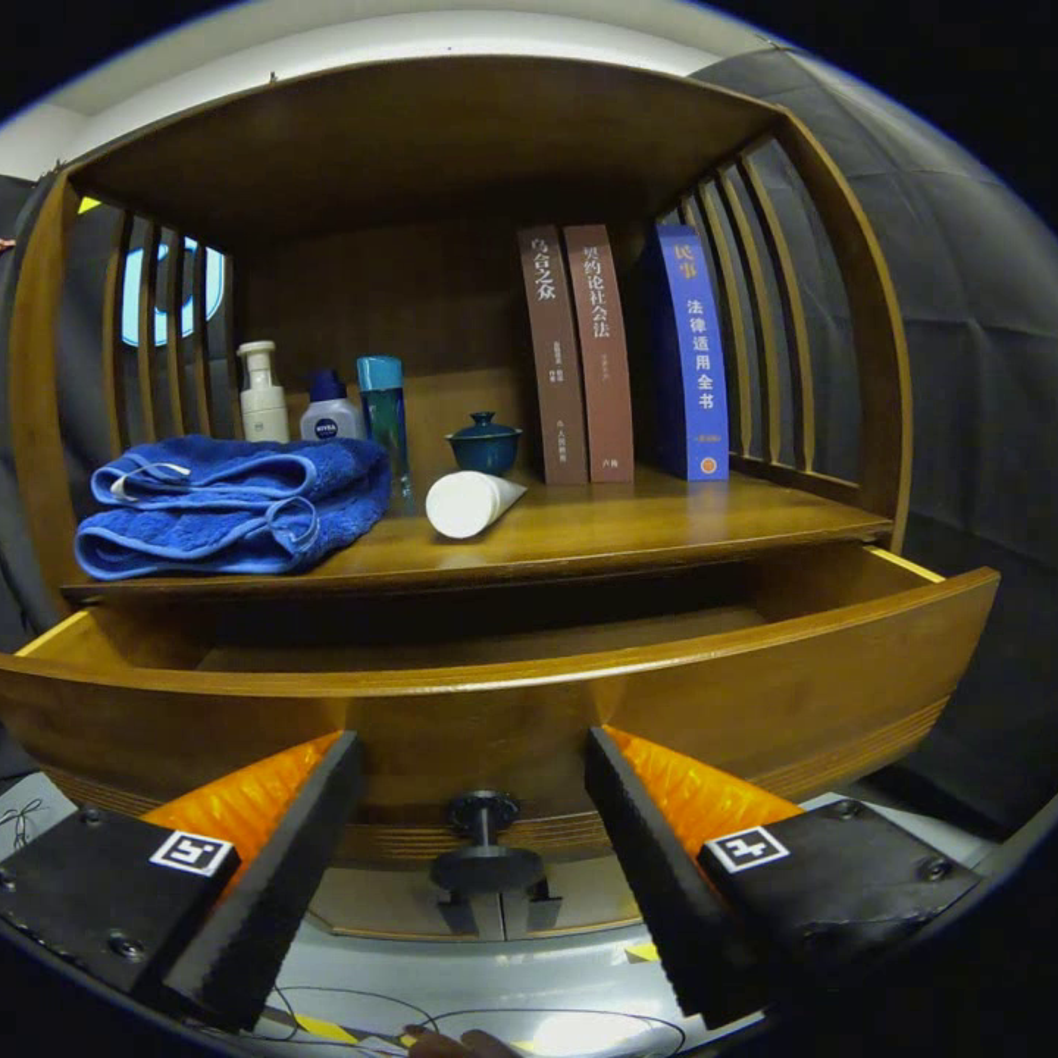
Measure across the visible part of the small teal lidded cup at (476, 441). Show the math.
Real size ~ 6.8 cm
Edge pixels: (447, 437), (520, 448)
Size in the image = sqrt((520 - 447)**2 + (448 - 437)**2) = 74 px
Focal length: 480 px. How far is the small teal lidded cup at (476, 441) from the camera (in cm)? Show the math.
Depth = focal length * real size / size in the image = 480 * 6.8 / 74 = 44.1 cm
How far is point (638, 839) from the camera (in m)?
0.084
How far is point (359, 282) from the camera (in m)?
0.482
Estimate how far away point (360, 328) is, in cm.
50.1
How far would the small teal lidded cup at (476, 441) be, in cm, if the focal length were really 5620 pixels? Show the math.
Depth = focal length * real size / size in the image = 5620 * 6.8 / 74 = 516.4 cm
